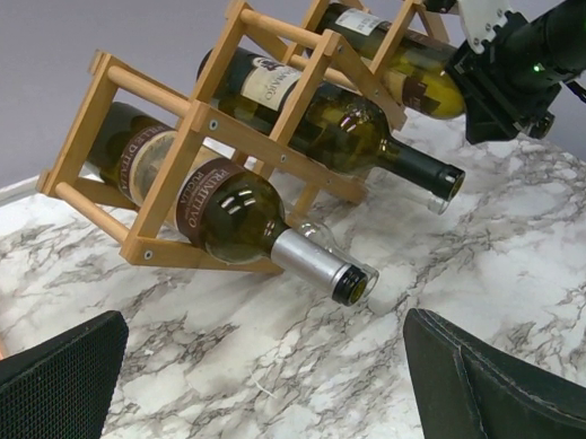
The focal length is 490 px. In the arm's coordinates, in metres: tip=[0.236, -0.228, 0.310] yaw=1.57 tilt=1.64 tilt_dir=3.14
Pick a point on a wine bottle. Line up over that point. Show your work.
Wine bottle: pixel (421, 86)
Going straight down, the gripper lands: below the picture
Offset right in the picture ≈ 0.155 m
Offset up in the picture ≈ 0.393 m
Picture right, in the arm's axes = (cos(yaw), sin(yaw)) = (cos(1.57), sin(1.57)) = (0.001, 1.000)
Picture up, in the arm's axes = (-sin(yaw), cos(yaw)) = (-1.000, 0.001)
Move = offset right × picture right + offset up × picture up = 0.155 × (0.001, 1.000) + 0.393 × (-1.000, 0.001) = (-0.393, 0.155) m
New position = tip + move = (0.236, -0.228) + (-0.393, 0.155) = (-0.157, -0.073) m
Distance to move = √((-0.393)² + 0.155²) = 0.422 m
Already lined up (within 0.02 m)? 0.422 ≥ 0.02, so no
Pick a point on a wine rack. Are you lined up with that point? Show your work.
Wine rack: pixel (334, 63)
Going straight down, the gripper lands: below the picture
Offset right in the picture ≈ 0.055 m
Offset up in the picture ≈ 0.335 m
Picture right, in the arm's axes = (cos(yaw), sin(yaw)) = (cos(1.57), sin(1.57)) = (0.001, 1.000)
Picture up, in the arm's axes = (-sin(yaw), cos(yaw)) = (-1.000, 0.001)
Move = offset right × picture right + offset up × picture up = 0.055 × (0.001, 1.000) + 0.335 × (-1.000, 0.001) = (-0.335, 0.055) m
New position = tip + move = (0.236, -0.228) + (-0.335, 0.055) = (-0.099, -0.173) m
Distance to move = √((-0.335)² + 0.055²) = 0.339 m
Lined up (within 0.02 m)? 0.339 ≥ 0.02, so no
